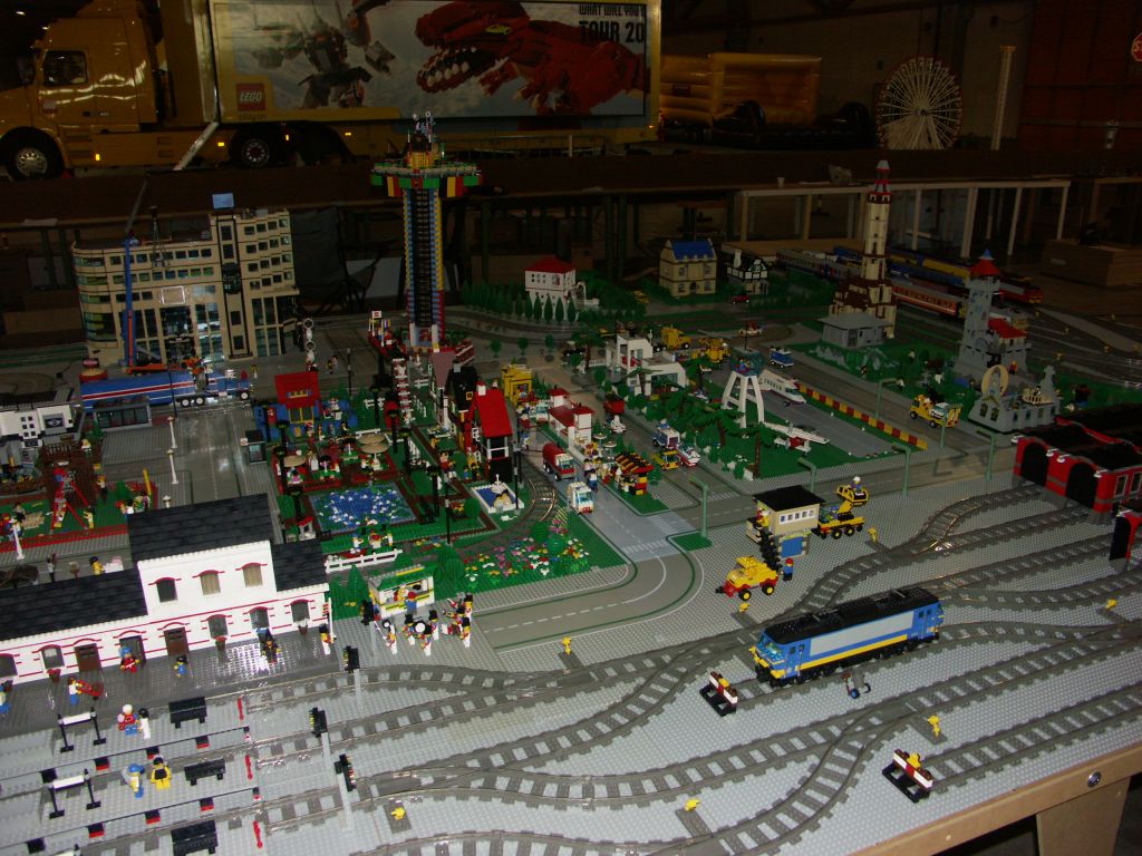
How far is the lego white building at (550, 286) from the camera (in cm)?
376.1
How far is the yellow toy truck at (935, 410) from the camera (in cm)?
249.2
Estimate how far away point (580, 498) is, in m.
1.97
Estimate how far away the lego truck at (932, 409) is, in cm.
249.2
